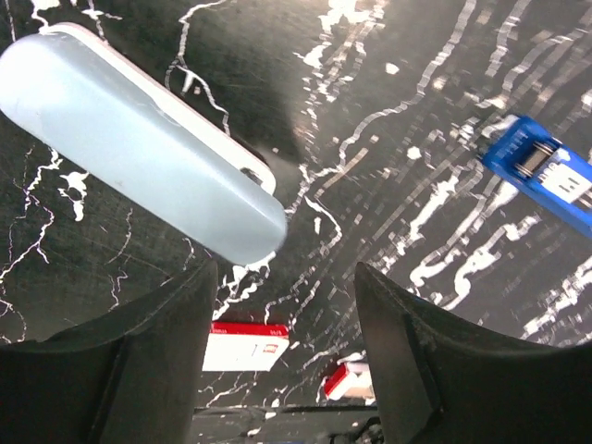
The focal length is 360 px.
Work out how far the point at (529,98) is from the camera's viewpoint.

7.4 inches

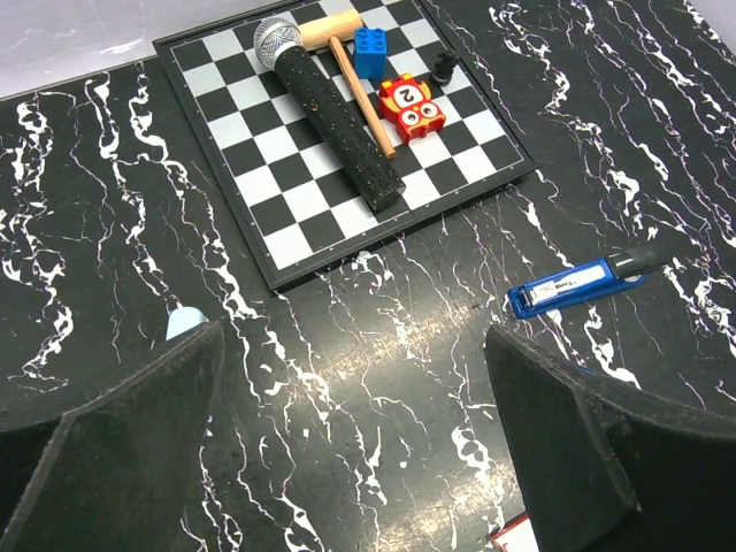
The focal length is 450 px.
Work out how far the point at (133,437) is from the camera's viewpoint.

3.6 inches

